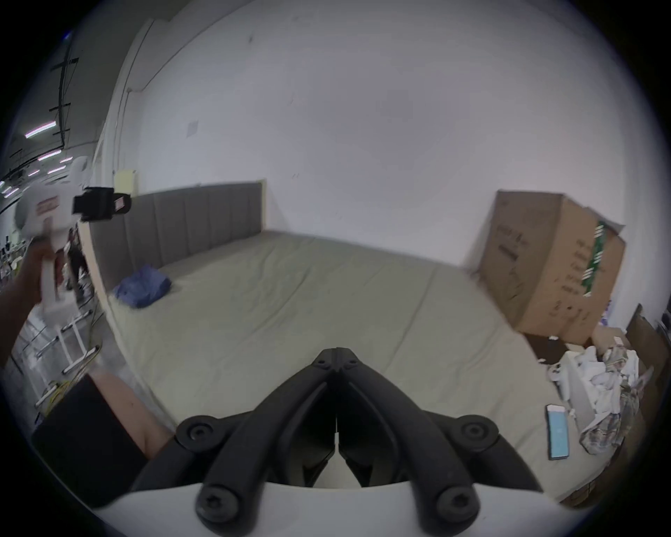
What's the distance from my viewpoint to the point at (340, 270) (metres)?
0.85 m
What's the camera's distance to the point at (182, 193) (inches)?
29 in
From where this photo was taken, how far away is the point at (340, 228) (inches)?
50 in
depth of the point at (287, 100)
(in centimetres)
104 cm
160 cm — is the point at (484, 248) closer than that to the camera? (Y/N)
Y
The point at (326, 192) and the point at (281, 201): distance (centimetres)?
36 cm
